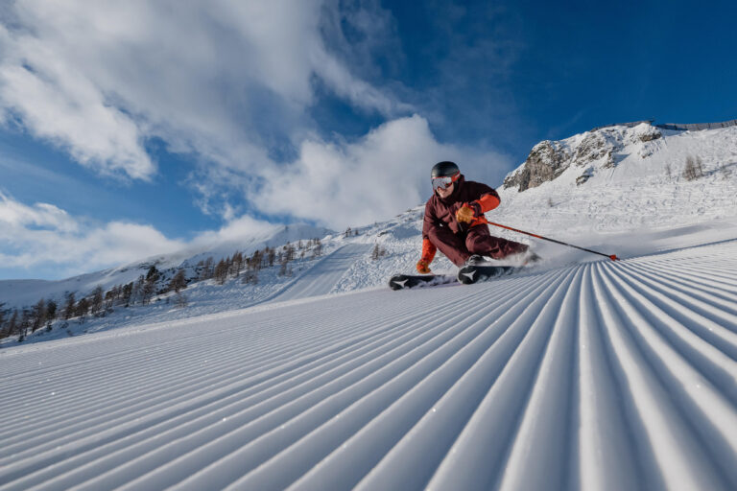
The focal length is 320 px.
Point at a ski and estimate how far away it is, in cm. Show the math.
Location: (418, 280)
Edges: (389, 283), (455, 278)
Size in the image = sqrt((455 - 389)^2 + (283 - 278)^2) = 66 px
True size: about 54.1 cm
Depth = focal length * true size / size in the image = 320 * 54.1 / 66 = 262.3 cm
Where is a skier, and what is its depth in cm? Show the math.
Location: (463, 222)
Edges: (430, 175), (522, 263)
Size in the image = sqrt((522 - 430)^2 + (263 - 175)^2) = 127 px
True size: about 105.4 cm
Depth = focal length * true size / size in the image = 320 * 105.4 / 127 = 265.6 cm
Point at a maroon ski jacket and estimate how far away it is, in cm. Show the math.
Location: (450, 208)
Edges: (422, 238), (486, 185)
Size in the image = sqrt((486 - 422)^2 + (238 - 185)^2) = 83 px
True size: about 69.0 cm
Depth = focal length * true size / size in the image = 320 * 69.0 / 83 = 266.0 cm
